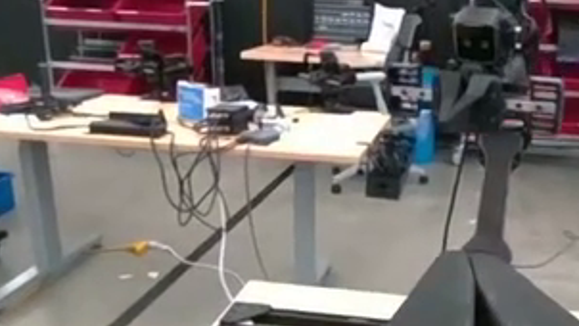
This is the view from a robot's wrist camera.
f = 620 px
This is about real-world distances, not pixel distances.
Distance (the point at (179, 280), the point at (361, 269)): 0.84 meters.
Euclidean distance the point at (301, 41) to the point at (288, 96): 0.58 meters.
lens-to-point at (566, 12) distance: 4.09 meters.
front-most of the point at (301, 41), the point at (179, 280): The point at (179, 280).
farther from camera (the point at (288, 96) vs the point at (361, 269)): The point at (288, 96).
